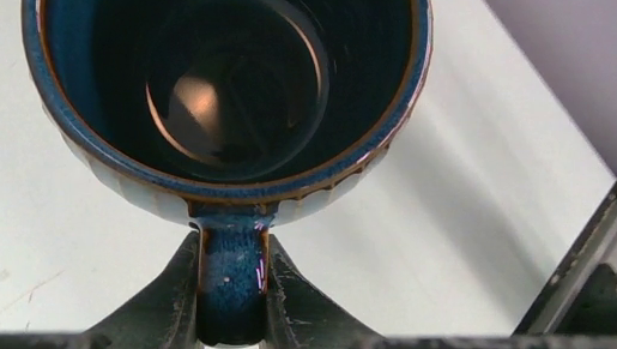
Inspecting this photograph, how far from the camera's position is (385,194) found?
0.553 meters

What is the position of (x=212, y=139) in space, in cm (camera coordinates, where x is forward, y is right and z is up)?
(14.5, -2.8, 1.0)

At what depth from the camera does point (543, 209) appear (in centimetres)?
69.0

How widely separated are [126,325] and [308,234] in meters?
0.406

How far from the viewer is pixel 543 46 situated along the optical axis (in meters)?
0.832

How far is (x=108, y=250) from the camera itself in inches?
14.84

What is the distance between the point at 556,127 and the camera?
0.778 metres

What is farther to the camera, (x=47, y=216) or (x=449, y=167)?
(x=449, y=167)

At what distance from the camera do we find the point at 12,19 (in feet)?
1.311

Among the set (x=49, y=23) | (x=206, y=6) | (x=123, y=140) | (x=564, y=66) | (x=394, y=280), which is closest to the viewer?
(x=49, y=23)

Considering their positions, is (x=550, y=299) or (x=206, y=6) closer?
(x=206, y=6)

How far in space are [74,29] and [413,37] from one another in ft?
0.241

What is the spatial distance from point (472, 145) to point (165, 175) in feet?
2.000

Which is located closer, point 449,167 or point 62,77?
point 62,77

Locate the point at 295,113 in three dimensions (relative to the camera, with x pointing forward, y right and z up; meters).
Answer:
(0.148, -0.004, 0.017)

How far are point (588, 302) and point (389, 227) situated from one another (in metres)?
0.280

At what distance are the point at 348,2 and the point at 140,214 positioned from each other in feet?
1.031

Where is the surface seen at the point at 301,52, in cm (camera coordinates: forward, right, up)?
(14.8, -0.3, 3.5)

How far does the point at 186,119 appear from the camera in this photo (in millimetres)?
146

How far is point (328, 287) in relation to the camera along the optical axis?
0.473 metres

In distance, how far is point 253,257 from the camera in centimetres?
10.8

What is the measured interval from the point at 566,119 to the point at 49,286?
0.733 m

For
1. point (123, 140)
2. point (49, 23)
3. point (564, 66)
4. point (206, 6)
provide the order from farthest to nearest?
1. point (564, 66)
2. point (206, 6)
3. point (123, 140)
4. point (49, 23)
